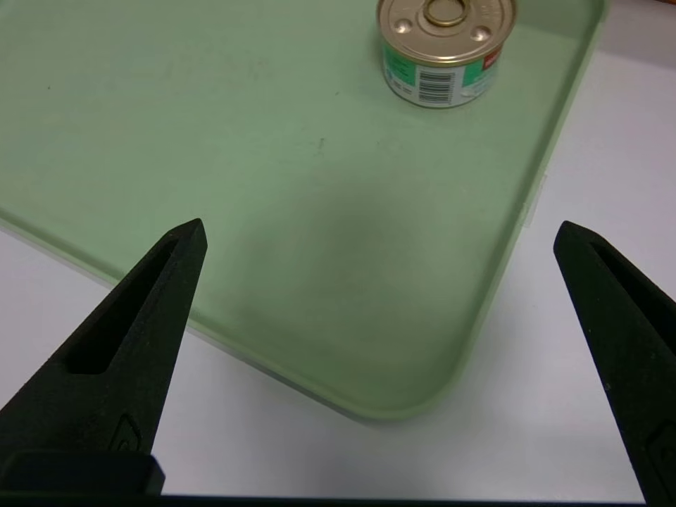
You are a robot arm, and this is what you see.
Question: How far off is point column 94, row 255 from whoever took this picture?
[1] 4.7 inches [2] 9.4 inches [3] 3.4 inches [4] 6.7 inches
Answer: 2

Question: What is the Euclidean distance between point column 146, row 434 and point column 94, row 255?
[1] 4.0 inches [2] 13.0 inches [3] 7.2 inches [4] 2.2 inches
Answer: 3

Question: Which is at a greater distance from the camera, point column 402, row 108 or point column 146, row 434?
[1] point column 402, row 108 [2] point column 146, row 434
Answer: 1

Question: For the log: distance between point column 598, row 139 and point column 316, row 205?
[1] 3.4 inches [2] 5.7 inches
Answer: 2

Question: Depth check: is point column 391, row 448 in front of point column 316, row 205 from the camera's point of view?
[1] No [2] Yes
Answer: 2

Question: Give me the depth of point column 598, row 139.
[1] 4.7 inches [2] 9.0 inches
Answer: 2

Question: I want to know how far point column 396, row 72 is from the camera.
[1] 15.1 inches [2] 9.2 inches
Answer: 2

